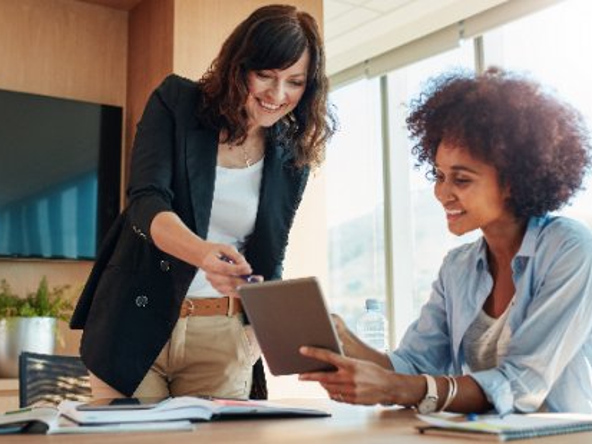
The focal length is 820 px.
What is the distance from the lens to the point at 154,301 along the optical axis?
1.51m

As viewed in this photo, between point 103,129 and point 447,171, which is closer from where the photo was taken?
point 447,171

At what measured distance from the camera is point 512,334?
135 cm

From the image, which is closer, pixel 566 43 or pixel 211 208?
pixel 211 208

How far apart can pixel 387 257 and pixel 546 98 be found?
11.3 ft

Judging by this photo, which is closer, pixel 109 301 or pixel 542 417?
pixel 542 417

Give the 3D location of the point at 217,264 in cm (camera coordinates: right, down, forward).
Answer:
(-13, 7, 133)

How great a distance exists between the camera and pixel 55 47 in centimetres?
371

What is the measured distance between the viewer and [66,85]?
3.72m

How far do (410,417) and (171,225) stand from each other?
1.78 ft

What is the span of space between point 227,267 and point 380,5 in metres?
3.16

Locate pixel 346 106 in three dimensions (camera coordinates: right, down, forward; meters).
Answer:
(0.33, -0.75, 5.34)

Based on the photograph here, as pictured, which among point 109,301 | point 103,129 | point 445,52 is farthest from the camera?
point 445,52

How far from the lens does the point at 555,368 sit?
1.26m

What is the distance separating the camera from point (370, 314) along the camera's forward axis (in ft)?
16.2

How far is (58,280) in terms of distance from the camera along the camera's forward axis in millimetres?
3638

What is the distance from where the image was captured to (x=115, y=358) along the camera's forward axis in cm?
147

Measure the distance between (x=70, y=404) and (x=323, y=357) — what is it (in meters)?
0.38

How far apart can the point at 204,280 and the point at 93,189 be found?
2.23 m

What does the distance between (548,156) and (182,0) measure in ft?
8.11

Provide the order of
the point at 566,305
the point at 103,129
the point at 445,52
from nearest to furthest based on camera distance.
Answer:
the point at 566,305 < the point at 103,129 < the point at 445,52

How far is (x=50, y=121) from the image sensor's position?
3575 mm

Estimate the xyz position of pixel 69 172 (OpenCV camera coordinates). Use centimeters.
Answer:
(-100, -22, 361)
